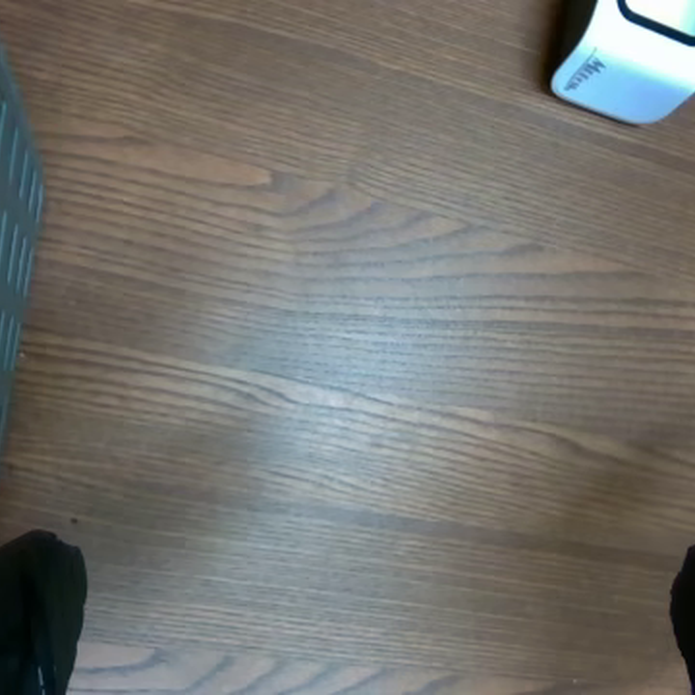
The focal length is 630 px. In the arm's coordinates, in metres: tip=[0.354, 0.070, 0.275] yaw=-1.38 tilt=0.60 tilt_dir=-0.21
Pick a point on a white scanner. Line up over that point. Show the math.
White scanner: at (643, 45)
Going straight down, the gripper lands at: (246, 449)
Offset right in the image ~ 0.227 m
Offset up in the image ~ 0.247 m
Image right, in the arm's axes = (cos(yaw), sin(yaw)) = (cos(-1.38), sin(-1.38)) = (0.190, -0.982)
Image up, in the arm's axes = (-sin(yaw), cos(yaw)) = (0.982, 0.190)
Move = offset right * image right + offset up * image up = 0.227 * (0.190, -0.982) + 0.247 * (0.982, 0.190) = (0.286, -0.176) m
New position = tip + move = (0.354, 0.070) + (0.286, -0.176) = (0.640, -0.106) m
Distance to move = sqrt(0.286**2 + (-0.176)**2) = 0.336 m
Already lined up (within 0.02 m)? 0.336 >= 0.02, so no
